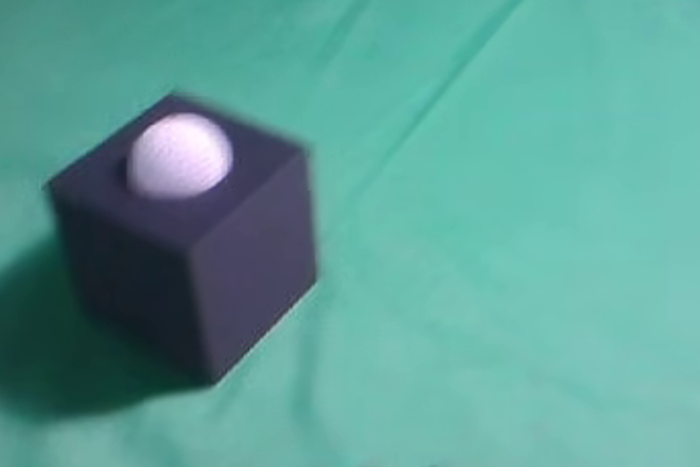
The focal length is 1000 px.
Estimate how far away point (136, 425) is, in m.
0.43
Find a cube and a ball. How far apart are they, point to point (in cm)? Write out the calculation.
Cube: pixel (193, 277), depth ~ 40.1 cm
Ball: pixel (181, 156), depth ~ 41.2 cm
Offset in the image plane ~ 5.0 cm
Depth offset = 41.2 - 40.1 = 1.1 cm
Total distance = sqrt(offset in the image plane**2 + depth offset**2) = sqrt(5.0**2 + 1.1**2) = 5.1 cm
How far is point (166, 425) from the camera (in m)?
0.43
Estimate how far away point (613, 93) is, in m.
0.60
